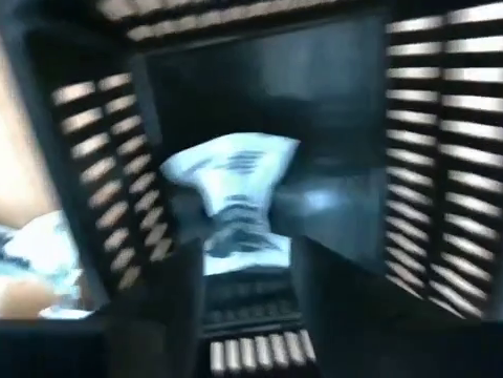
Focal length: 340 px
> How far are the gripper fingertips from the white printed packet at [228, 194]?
Looks like 0.027 meters.
